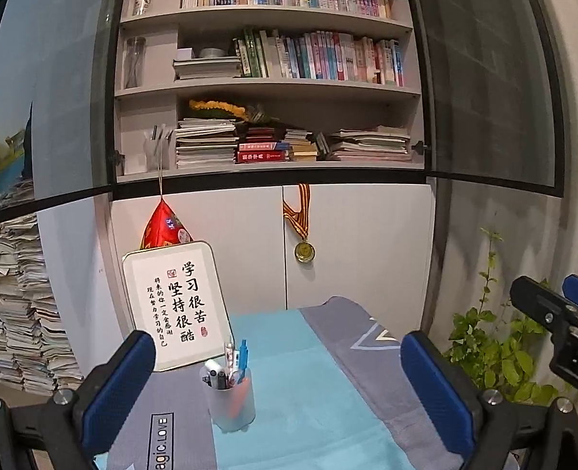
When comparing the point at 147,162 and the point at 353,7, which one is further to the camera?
the point at 353,7

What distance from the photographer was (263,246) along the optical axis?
0.875m

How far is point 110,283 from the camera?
76.8cm

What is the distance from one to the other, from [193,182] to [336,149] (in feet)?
1.674

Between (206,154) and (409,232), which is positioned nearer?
(206,154)

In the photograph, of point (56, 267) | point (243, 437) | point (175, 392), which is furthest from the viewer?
point (56, 267)

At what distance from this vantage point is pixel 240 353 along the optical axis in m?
0.397

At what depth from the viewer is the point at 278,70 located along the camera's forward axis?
90.7cm

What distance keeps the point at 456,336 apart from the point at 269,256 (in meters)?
0.590

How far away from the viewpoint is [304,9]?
2.521ft

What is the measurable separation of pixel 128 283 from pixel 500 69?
104.8cm

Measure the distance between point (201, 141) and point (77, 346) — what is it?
0.814m

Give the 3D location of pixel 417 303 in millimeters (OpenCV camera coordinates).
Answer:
(498, 257, 1039)

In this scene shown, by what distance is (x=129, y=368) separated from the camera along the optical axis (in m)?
0.081

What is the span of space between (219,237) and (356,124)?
0.708 meters

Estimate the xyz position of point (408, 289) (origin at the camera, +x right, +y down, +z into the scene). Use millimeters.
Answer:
(441, 197, 1014)

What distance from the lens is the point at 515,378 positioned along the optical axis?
1.695 feet

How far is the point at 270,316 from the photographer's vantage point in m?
0.736

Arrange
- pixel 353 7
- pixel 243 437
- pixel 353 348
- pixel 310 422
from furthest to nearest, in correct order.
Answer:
pixel 353 7
pixel 353 348
pixel 310 422
pixel 243 437

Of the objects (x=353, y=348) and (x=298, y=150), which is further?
(x=298, y=150)

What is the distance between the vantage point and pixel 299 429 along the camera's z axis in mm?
375

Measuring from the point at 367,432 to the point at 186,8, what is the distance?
116.3cm

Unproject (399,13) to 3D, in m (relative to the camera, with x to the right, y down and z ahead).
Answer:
(0.441, -0.880, 0.865)
